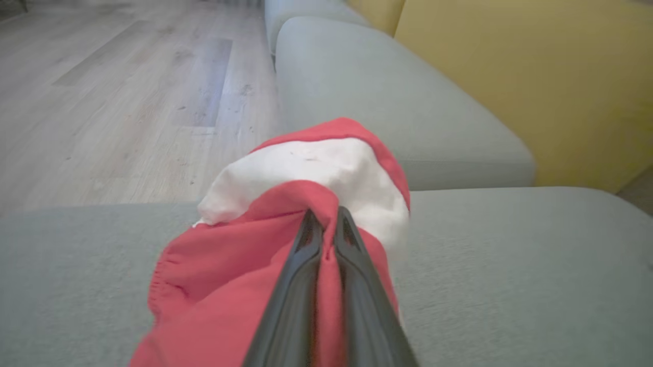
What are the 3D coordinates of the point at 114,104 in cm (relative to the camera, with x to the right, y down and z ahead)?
(-87.9, -37.4, 99.7)

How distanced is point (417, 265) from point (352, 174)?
18.9 cm

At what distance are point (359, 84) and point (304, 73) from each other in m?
0.182

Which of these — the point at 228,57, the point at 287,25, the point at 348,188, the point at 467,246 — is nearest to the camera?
the point at 348,188

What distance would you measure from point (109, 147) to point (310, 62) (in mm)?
736

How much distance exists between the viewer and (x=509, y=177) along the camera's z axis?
0.572 meters

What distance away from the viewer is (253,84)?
4.400 feet

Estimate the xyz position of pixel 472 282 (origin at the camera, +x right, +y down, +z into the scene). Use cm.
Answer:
(15.0, 9.1, 25.3)

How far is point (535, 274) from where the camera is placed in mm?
274

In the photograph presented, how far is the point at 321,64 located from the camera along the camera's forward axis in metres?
0.724

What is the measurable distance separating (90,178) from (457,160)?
100.6 centimetres

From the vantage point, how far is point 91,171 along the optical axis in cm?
74.1

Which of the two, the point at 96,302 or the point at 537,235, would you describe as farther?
the point at 537,235

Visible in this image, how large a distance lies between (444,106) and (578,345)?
1.811ft

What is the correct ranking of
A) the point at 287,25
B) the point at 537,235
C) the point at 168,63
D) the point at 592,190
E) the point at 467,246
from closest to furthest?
the point at 467,246 → the point at 537,235 → the point at 592,190 → the point at 287,25 → the point at 168,63

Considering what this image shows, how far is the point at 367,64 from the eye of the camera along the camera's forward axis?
0.749 metres

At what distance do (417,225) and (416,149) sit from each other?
243 mm

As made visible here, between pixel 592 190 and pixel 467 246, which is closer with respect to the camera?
pixel 467 246

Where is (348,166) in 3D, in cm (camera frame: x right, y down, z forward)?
(1.0, -1.3, 11.5)

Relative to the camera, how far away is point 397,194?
0.130 m

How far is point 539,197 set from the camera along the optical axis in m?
0.417

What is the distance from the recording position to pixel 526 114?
661 mm

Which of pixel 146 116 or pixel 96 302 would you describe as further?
pixel 146 116
